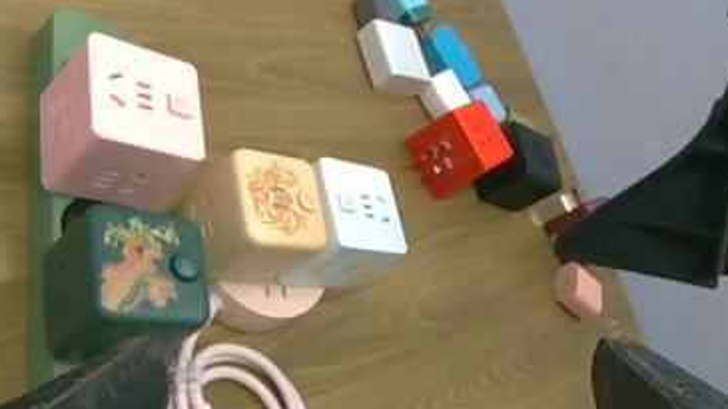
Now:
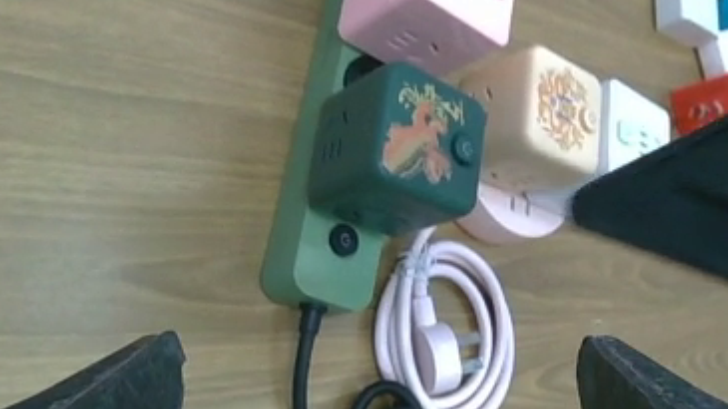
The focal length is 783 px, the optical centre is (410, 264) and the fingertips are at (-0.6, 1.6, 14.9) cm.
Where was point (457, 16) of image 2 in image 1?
[146, 147]
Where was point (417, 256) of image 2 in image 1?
[185, 369]
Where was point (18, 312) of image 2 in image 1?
out of view
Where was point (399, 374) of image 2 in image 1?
out of view
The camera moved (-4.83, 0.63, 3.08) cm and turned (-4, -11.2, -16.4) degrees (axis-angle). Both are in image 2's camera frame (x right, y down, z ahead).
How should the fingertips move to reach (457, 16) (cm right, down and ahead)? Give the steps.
In image 1: (146, 147)
Lens distortion: small
With the camera's turn undone = (146, 147) rotated by (4, 11.2, 16.4) degrees = (353, 50)
Disparity in x = 353 - 457 = -104 px
Pixels from centre = 353 - 410 = -57 px
Depth = (focal length * move right - pixels from centre * move ahead) / disparity = (783 * (-4.83) - (-57) * 3.08) / (-104) = (-3781.89 - (-175.56)) / (-104) = -3606.33 / (-104) = 34.7 cm
Right of the camera = (x - centre x) * depth / focal length = (457 - 410) * 34.7 / 783 = 2.1 cm
Down from the camera = (y - centre y) * depth / focal length = (16 - 264) * 34.7 / 783 = -11.0 cm
Offset = (right, down, depth) - fingertips = (2.1, -11.0, 34.7) - (-0.6, 1.6, 14.9) = (2.7, -12.6, 19.8) cm
Between the fingers? no
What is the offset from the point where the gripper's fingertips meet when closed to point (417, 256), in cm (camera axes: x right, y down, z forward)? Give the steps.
In image 1: (185, 369)
Lens distortion: small
With the camera's turn undone = (185, 369) rotated by (4, 11.2, 16.4) degrees = (331, 268)
Disparity in x = 331 - 417 = -86 px
Pixels from centre = 331 - 410 = -79 px
Depth = (focal length * move right - pixels from centre * move ahead) / disparity = (783 * (-4.83) - (-79) * 3.08) / (-86) = (-3781.89 - (-243.32)) / (-86) = -3538.57 / (-86) = 41.1 cm
Right of the camera = (x - centre x) * depth / focal length = (417 - 410) * 41.1 / 783 = 0.4 cm
Down from the camera = (y - centre y) * depth / focal length = (256 - 264) * 41.1 / 783 = -0.4 cm
Offset = (right, down, depth) - fingertips = (0.4, -0.4, 41.1) - (-0.6, 1.6, 14.9) = (1.0, -2.0, 26.2) cm
Between the fingers? no
